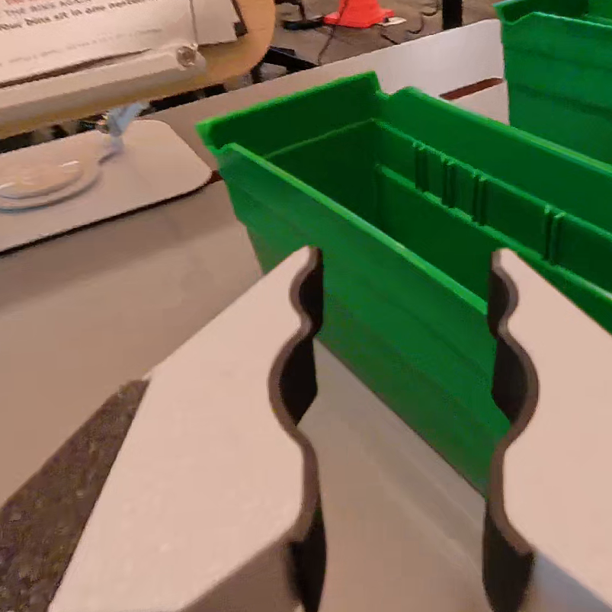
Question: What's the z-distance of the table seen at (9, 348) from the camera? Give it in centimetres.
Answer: 36.6

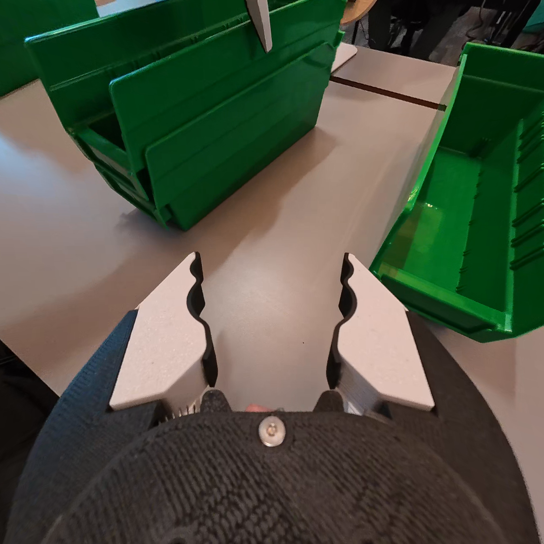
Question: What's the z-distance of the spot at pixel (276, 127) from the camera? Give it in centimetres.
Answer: 26.9

